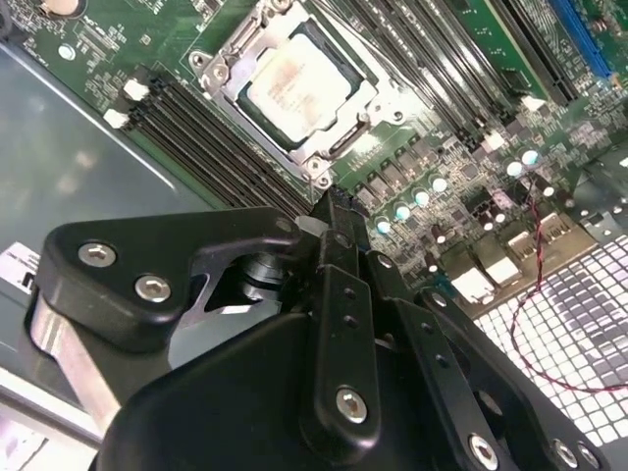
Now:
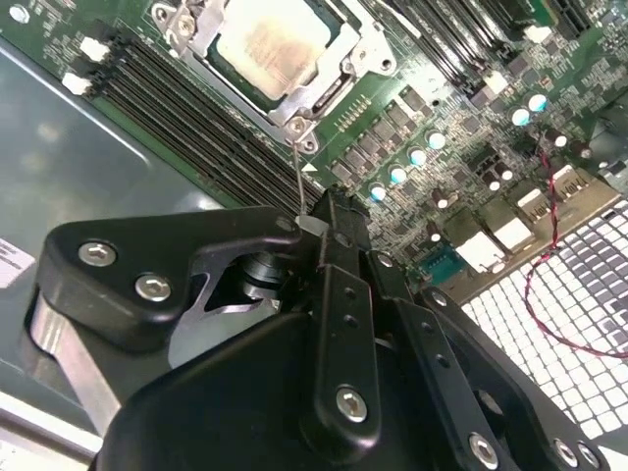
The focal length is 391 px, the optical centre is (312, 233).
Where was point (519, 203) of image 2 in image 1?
[509, 242]
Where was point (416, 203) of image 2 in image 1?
[417, 236]
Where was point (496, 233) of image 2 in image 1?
[487, 268]
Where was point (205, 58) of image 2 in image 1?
[235, 101]
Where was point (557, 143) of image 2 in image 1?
[545, 193]
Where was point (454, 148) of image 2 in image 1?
[454, 190]
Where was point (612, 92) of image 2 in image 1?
[595, 151]
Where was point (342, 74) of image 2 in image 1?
[359, 122]
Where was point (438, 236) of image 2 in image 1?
[435, 268]
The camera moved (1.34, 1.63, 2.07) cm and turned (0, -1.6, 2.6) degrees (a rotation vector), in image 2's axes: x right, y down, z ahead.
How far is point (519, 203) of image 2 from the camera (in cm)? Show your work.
Same point in image 1: (509, 242)
Lens distortion: small
Without the rotation = (509, 242) rotated by (0, 1.6, -2.6) degrees = (523, 233)
Disparity in y = 233 - 203 = 30 px
Pixels from centre = 233 - 233 = 0 px
Depth = (focal length × move down - pixels from centre × move ahead) / disparity = (391 × 1.63 - 0 × 2.07) / 30 = (637.33 - 0) / 30 = 637.33 / 30 = 21.2 cm
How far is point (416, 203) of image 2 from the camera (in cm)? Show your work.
Same point in image 1: (417, 236)
Lens distortion: small
Without the rotation = (417, 236) rotated by (0, 1.6, -2.6) degrees = (429, 231)
Disparity in y = 231 - 203 = 28 px
Pixels from centre = 231 - 233 = -2 px
Depth = (focal length × move down - pixels from centre × move ahead) / disparity = (391 × 1.63 - (-2) × 2.07) / 28 = (637.33 - (-4.14)) / 28 = 641.47 / 28 = 22.9 cm
